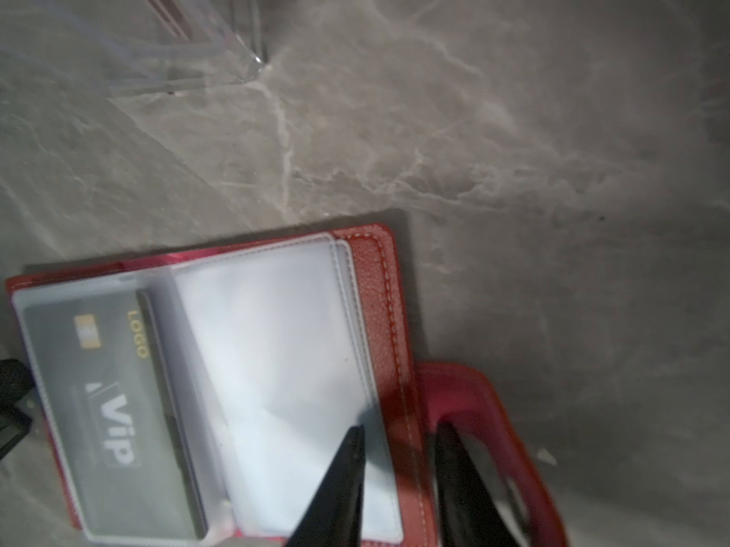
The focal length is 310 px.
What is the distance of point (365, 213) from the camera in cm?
9.1

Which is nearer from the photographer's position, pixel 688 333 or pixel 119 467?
pixel 688 333

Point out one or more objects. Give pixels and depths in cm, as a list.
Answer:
- strap [485, 392]: 8.7 cm
- empty sleeve [282, 358]: 10.3 cm
- dark card [115, 412]: 11.7 cm

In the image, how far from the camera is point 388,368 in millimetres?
94

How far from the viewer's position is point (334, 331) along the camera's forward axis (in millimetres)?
97

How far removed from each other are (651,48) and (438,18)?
0.050 meters

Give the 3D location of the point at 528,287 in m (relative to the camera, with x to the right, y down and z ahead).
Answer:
(0.045, 0.004, 0.080)

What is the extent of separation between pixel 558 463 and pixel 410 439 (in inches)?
1.71

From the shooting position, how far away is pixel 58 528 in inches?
6.59

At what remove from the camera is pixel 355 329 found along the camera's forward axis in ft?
0.311

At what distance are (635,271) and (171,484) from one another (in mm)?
157

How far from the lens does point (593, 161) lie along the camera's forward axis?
2.74 inches

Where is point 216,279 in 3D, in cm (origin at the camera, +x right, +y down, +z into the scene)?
(-4.7, 0.2, 10.5)

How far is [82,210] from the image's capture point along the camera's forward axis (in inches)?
4.91

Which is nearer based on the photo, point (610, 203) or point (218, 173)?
point (610, 203)

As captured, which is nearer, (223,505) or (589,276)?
(589,276)

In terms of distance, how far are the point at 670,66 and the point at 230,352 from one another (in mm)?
140

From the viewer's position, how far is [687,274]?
0.067 m
